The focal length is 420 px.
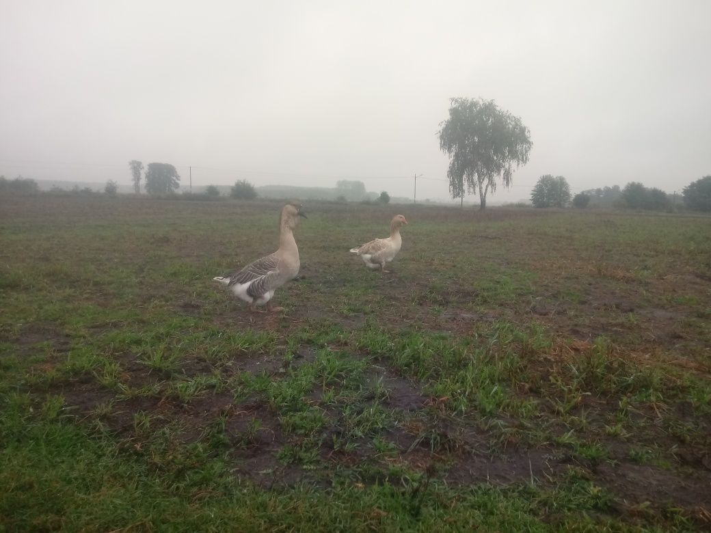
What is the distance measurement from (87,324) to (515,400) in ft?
17.7

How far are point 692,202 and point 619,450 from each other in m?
53.5

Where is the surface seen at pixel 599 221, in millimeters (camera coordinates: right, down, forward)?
(14969, -2750, 25875)

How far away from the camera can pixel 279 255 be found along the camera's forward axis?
21.8 ft

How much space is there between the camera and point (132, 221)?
2012cm

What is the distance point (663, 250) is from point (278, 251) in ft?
41.2

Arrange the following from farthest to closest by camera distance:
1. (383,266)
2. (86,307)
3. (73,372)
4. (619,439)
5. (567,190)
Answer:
(567,190)
(383,266)
(86,307)
(73,372)
(619,439)

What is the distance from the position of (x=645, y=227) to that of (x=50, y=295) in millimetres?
25200

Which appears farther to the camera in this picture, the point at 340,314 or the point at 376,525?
the point at 340,314

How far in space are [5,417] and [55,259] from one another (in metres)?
8.25

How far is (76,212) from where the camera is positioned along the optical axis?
905 inches

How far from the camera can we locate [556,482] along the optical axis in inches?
113

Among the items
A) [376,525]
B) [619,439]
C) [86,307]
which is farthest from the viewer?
[86,307]

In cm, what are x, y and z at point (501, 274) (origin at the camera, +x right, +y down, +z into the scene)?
(324, 17, 934)

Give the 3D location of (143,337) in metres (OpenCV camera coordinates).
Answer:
(-2.54, 0.85, 5.04)

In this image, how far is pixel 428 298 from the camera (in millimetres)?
7355

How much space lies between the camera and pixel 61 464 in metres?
2.94

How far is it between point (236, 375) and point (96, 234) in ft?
46.1

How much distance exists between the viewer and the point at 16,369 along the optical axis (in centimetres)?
425

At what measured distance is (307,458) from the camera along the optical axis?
3051 mm

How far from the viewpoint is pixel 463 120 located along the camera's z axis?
128 feet

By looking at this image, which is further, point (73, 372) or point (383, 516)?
point (73, 372)

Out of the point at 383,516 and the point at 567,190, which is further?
the point at 567,190
